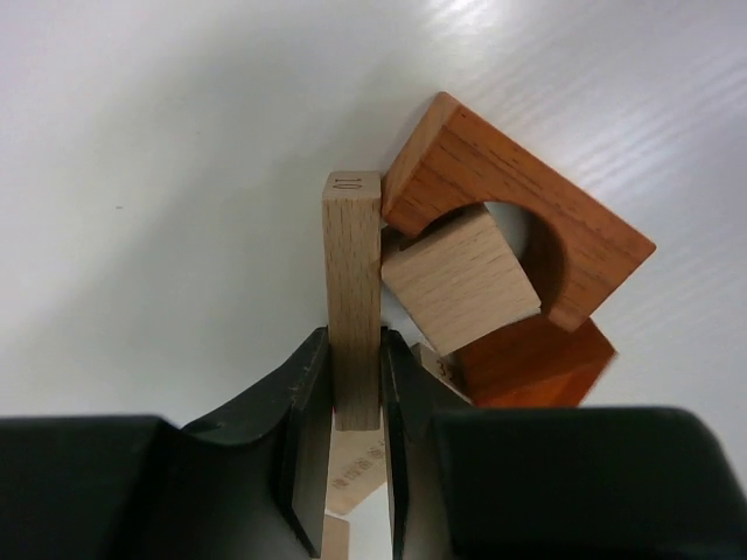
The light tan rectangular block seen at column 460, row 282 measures 0.030 m across.
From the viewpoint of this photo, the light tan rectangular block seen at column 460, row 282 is 0.116 m away.
